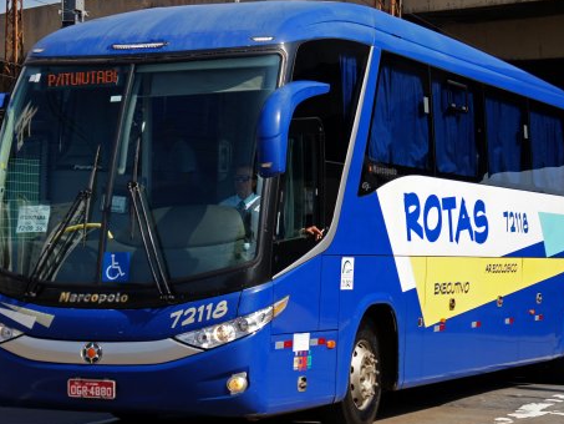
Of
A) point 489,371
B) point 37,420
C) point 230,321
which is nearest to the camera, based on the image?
point 230,321

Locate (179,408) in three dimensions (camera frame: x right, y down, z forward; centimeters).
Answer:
(-77, 147, 903)

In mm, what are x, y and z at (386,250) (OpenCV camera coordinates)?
(976, 354, 11246)

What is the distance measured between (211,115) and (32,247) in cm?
175

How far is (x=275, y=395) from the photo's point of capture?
9316 mm

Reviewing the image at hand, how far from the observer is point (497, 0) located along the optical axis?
99.4 ft

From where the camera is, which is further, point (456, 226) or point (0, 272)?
point (456, 226)

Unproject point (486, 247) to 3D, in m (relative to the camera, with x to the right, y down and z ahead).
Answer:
(2.34, 0.41, 13.79)

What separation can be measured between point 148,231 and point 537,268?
301 inches

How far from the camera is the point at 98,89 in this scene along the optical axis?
9.77 m

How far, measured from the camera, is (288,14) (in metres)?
10.1

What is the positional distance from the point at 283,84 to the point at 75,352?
8.61 ft

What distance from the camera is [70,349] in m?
9.23

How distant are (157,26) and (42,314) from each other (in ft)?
8.57

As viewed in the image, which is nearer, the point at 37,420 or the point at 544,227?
the point at 37,420

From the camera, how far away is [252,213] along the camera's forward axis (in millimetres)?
9202

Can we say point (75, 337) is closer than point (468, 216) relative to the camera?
Yes

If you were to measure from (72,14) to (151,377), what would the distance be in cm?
938

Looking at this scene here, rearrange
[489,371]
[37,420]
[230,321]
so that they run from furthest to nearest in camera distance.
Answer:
1. [489,371]
2. [37,420]
3. [230,321]

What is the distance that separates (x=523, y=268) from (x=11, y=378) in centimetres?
760

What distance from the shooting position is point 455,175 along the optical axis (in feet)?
42.3

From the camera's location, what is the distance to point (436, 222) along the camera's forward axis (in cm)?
1241

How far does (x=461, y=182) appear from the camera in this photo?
13.0 m
